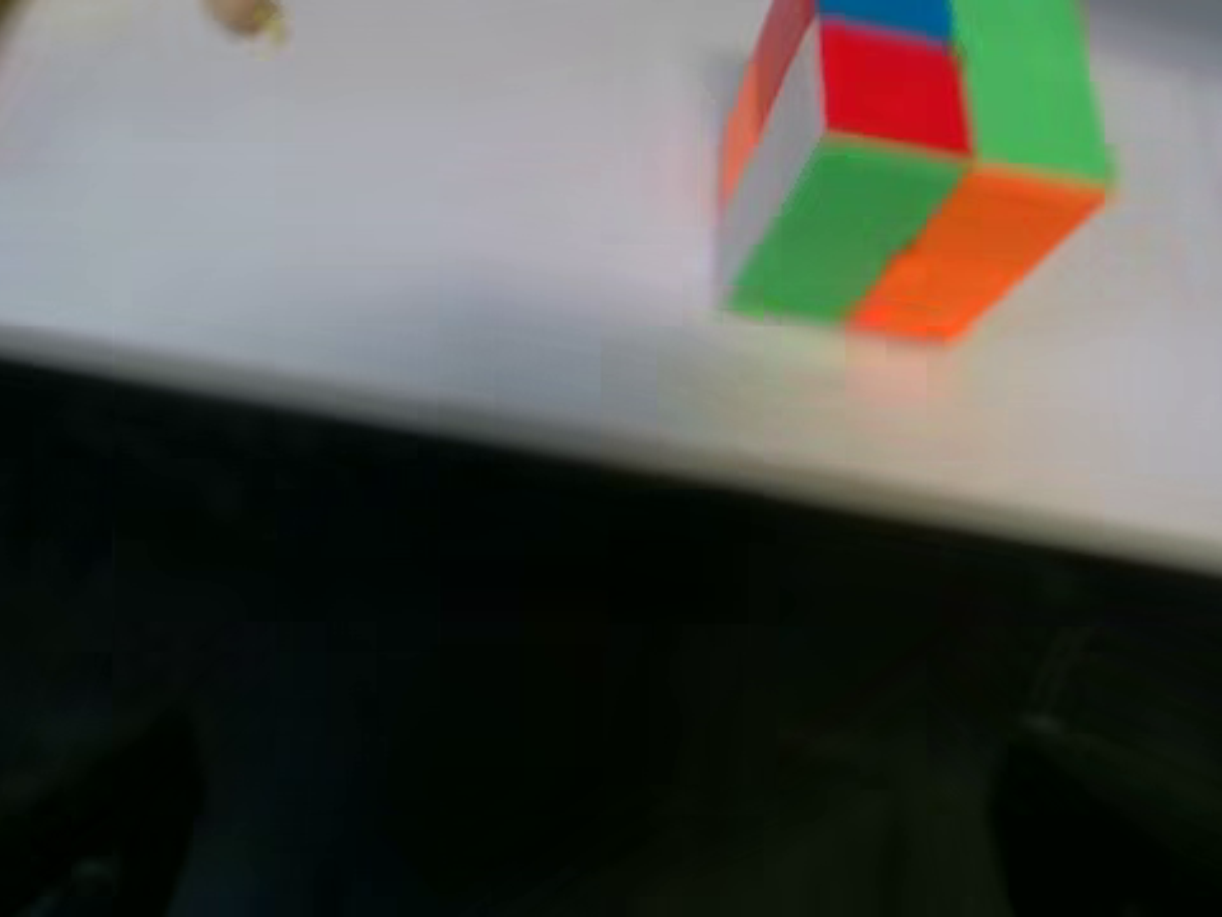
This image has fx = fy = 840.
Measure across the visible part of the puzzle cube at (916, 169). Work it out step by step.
True span ~ 7.1 cm
Endpoints: (721, 169), (1111, 169)
Span in the image = 1111 - 721 = 390 px
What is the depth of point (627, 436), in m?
0.15
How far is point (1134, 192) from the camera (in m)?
0.21
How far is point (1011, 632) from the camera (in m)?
0.25
